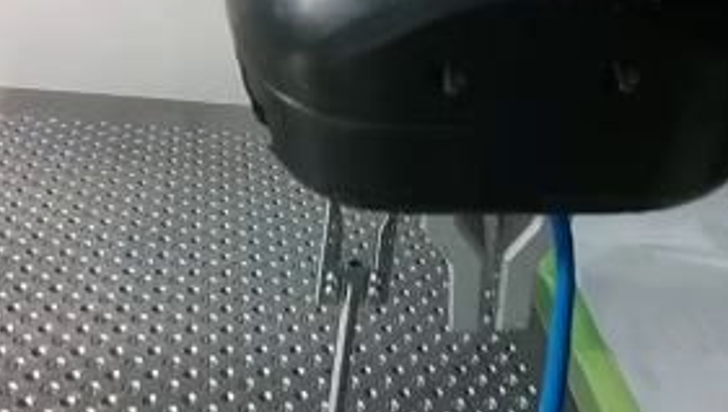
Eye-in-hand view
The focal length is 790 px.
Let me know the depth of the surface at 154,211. roughly 59.4 cm
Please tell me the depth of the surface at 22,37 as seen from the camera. roughly 116.3 cm
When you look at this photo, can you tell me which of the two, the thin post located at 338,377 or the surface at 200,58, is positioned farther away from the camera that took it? the surface at 200,58
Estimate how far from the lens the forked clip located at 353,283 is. roughly 34.2 cm
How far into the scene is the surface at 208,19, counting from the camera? roughly 118.6 cm
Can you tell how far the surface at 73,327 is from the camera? roughly 47.0 cm
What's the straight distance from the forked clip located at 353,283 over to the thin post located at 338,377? roughly 5.4 cm
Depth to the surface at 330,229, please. roughly 32.6 cm
